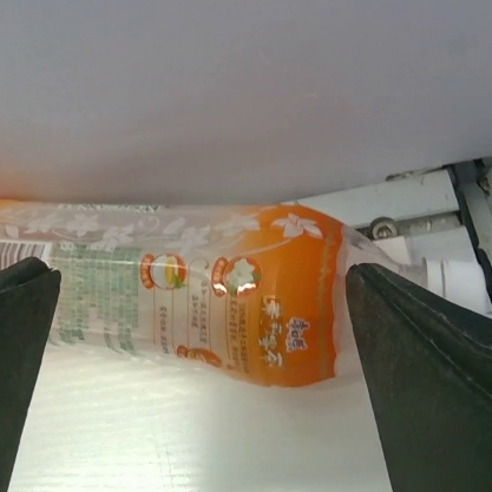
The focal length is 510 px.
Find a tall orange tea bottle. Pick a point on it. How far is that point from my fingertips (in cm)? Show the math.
Where the fingertips would meet: at (199, 269), depth ≈ 14.9 cm
Tall orange tea bottle: at (207, 284), depth ≈ 16.3 cm
Forward = object depth - fingertip depth = 16.3 - 14.9 = 1.4 cm
Right of the fingertips ≈ 0.2 cm
Down from the fingertips ≈ 0.7 cm
Distance = √(forward² + right² + down²) = √(1.4² + 0.2² + 0.7²) = 1.6 cm
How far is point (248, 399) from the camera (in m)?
0.21
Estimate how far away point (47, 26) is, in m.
0.15
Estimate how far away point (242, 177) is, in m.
0.23
